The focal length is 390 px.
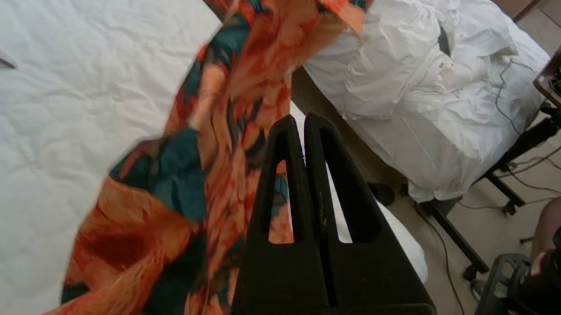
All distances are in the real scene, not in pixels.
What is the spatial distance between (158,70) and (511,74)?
56.56 inches

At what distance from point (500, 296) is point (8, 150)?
0.85 metres

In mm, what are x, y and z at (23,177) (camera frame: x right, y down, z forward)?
(-428, 34, 622)

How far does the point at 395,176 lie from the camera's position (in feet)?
5.88

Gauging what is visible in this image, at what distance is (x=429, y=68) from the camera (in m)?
1.29

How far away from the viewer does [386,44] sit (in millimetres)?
1238

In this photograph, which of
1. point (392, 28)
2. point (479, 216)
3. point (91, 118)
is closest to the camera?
point (91, 118)

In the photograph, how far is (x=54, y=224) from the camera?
23.79 inches

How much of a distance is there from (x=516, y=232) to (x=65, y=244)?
2166mm

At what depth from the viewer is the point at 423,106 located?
129.4 centimetres

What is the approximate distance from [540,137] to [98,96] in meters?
1.61

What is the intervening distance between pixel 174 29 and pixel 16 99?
1.289ft

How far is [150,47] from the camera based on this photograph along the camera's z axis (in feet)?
2.85

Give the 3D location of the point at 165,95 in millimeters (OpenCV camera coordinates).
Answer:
(-246, -132, 808)

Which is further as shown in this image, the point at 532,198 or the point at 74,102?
the point at 532,198

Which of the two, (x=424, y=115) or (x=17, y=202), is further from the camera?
(x=424, y=115)

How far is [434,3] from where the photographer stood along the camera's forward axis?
1525 millimetres

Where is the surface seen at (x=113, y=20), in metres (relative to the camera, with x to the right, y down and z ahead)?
(-0.392, -0.322, 0.875)

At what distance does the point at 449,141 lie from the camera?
1271mm

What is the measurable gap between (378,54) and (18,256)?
1.10 m

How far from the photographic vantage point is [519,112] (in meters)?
1.48

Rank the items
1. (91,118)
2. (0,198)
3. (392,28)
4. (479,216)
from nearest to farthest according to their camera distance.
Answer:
(0,198) → (91,118) → (392,28) → (479,216)

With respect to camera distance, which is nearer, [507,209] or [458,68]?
[458,68]
